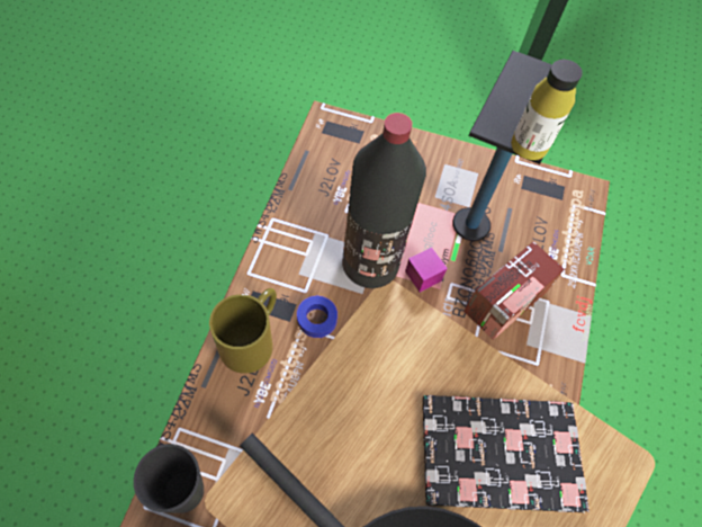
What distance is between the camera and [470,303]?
866 millimetres

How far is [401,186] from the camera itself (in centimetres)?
69.3

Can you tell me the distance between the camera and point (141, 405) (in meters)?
1.59

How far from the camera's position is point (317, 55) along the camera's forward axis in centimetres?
224.6

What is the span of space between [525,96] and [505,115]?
1.64 inches

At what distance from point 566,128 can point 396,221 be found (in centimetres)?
162.0

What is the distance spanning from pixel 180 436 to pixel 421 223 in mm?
478

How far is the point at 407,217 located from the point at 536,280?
0.720 ft

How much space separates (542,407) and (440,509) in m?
0.21

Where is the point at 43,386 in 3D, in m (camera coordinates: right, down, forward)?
(-0.827, 0.331, 1.598)

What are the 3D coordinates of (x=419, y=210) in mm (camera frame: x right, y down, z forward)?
(109, -85, 978)

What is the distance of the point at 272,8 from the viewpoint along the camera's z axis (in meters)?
2.35

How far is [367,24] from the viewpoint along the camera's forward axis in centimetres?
234.1

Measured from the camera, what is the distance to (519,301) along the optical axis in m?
0.83

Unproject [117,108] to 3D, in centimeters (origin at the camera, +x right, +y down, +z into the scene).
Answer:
(-80.5, -53.4, 206.9)

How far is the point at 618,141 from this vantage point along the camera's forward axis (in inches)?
84.12

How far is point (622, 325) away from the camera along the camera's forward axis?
1.80m
